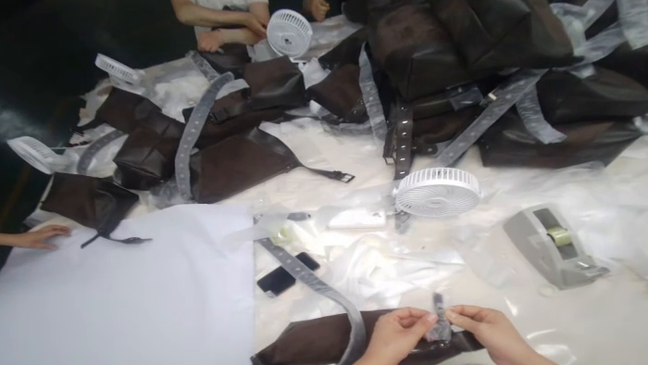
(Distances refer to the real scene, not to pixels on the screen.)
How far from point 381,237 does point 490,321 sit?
14.45 inches

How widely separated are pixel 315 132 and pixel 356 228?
0.52m

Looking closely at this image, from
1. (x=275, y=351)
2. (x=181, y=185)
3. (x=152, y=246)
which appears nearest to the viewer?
(x=275, y=351)

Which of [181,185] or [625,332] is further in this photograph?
[181,185]

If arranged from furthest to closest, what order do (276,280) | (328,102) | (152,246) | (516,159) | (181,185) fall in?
(328,102) > (181,185) > (152,246) > (516,159) > (276,280)

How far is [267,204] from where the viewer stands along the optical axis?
33.44 inches

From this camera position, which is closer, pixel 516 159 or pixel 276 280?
pixel 276 280

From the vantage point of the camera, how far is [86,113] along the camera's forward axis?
1505 millimetres

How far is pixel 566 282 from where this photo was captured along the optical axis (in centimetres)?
51.3

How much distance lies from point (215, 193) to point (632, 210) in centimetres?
102.9

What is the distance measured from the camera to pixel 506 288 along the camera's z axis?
545mm

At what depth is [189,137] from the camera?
99.1 cm

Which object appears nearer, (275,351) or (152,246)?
(275,351)

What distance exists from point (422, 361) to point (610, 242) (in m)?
0.51

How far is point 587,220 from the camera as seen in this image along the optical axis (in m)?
0.57

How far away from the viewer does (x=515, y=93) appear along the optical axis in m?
0.78

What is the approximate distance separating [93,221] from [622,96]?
142.8cm

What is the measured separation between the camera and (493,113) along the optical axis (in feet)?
2.56

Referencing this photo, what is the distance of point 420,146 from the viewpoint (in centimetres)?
81.1

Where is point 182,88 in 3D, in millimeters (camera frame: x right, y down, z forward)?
(-586, -488, 1412)

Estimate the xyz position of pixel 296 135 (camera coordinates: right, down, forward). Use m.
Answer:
(-0.090, -0.196, 1.071)

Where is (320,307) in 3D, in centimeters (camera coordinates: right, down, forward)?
(-0.9, 37.0, 58.9)

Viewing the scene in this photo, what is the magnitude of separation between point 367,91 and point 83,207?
101.0cm
